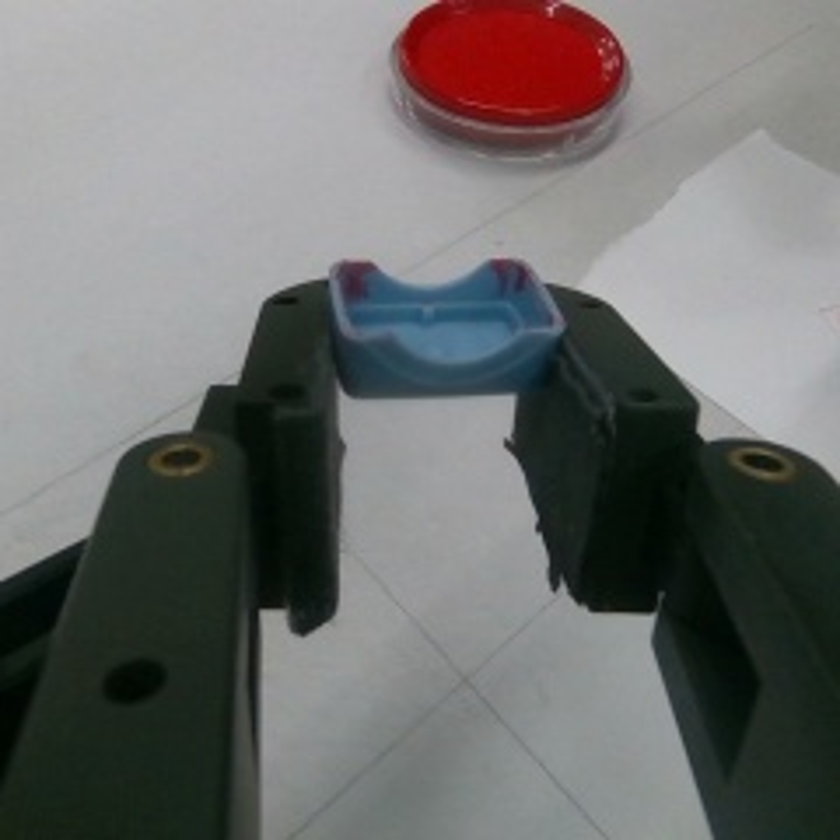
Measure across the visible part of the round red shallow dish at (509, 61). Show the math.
Actual size ≈ 7.7 cm
Edges: (397, 64), (628, 64)
Apparent size = 628 − 397 = 231 px
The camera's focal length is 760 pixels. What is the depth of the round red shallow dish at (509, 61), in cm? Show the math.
Depth = focal length × actual size / apparent size = 760 × 7.7 / 231 = 25.3 cm
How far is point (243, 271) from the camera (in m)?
0.21
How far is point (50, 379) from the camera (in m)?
0.19
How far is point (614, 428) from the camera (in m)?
0.08
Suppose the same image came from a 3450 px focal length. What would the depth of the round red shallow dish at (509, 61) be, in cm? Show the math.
Depth = focal length × actual size / apparent size = 3450 × 7.7 / 231 = 115.0 cm
